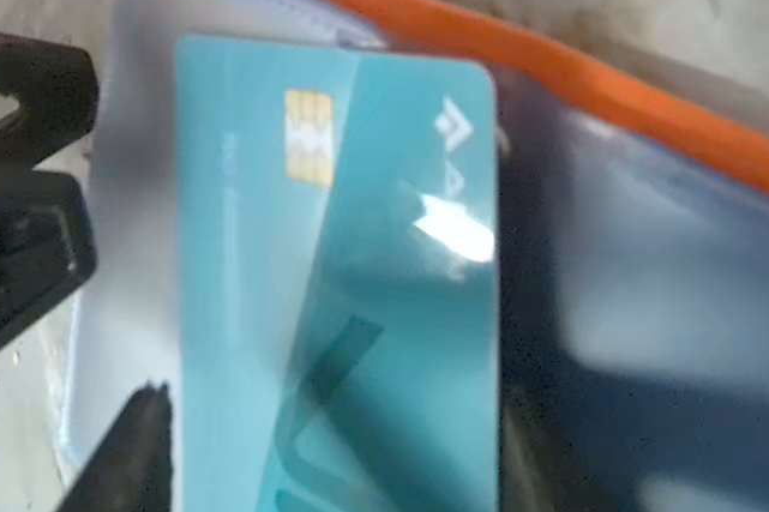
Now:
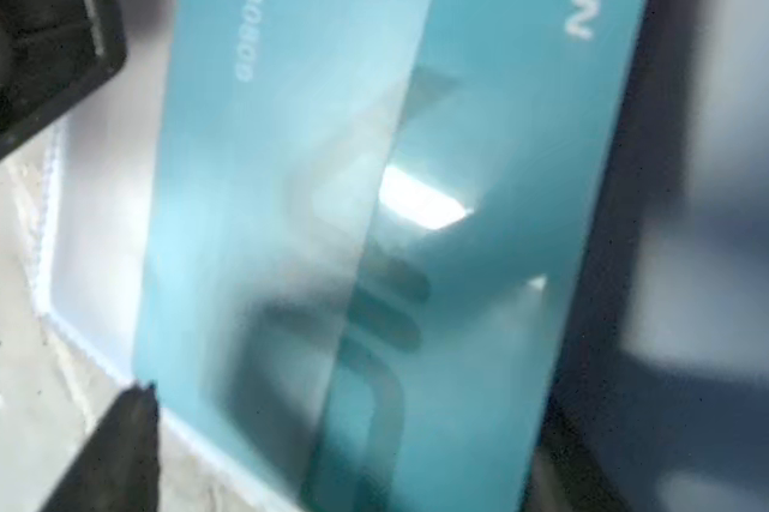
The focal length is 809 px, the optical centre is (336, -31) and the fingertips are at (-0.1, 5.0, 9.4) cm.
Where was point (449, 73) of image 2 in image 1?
[376, 322]
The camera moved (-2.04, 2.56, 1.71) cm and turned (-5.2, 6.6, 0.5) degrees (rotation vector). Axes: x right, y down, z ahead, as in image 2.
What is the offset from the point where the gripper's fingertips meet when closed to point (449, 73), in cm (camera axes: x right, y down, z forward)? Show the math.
Same point in image 1: (376, 322)
Lens distortion: small, but non-square pixels can throw off triangulation
Estimated depth ≈ 8.5 cm
Right of the camera = (x - centre x) · depth / focal length = (449 - 336) · 8.5 / 809 = 1.2 cm
Down from the camera = (y - centre y) · depth / focal length = (73 - (-31)) · 8.5 / 809 = 1.1 cm
From the fingertips = (right, down, depth) - fingertips = (1.2, 1.1, 8.5) - (-0.1, 5.0, 9.4) = (1.3, -3.9, -0.9) cm
Between the fingers? no
